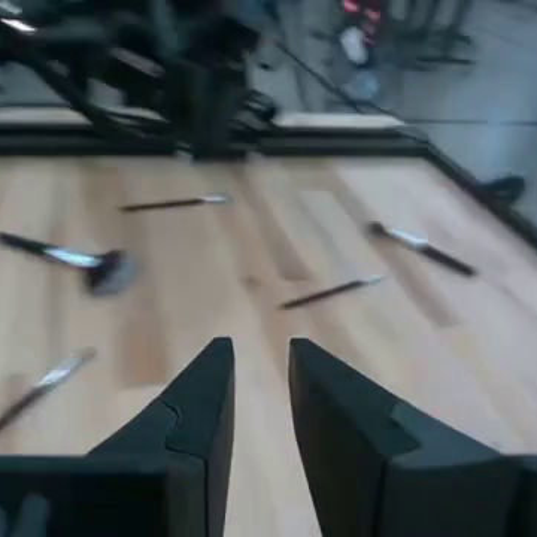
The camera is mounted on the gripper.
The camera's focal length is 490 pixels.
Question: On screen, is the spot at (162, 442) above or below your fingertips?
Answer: The spot at (162, 442) appears below the fingertips in the image.

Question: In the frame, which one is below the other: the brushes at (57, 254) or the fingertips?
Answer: In the frame, the fingertips are below the brushes at (57, 254).

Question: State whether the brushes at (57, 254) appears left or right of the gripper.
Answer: I'm going with left.

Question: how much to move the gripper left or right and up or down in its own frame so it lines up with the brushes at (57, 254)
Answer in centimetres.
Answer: The gripper should go 17.3 cm left and 10.2 cm down.

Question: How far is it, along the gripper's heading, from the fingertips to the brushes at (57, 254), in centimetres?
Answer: About 37.6 cm.

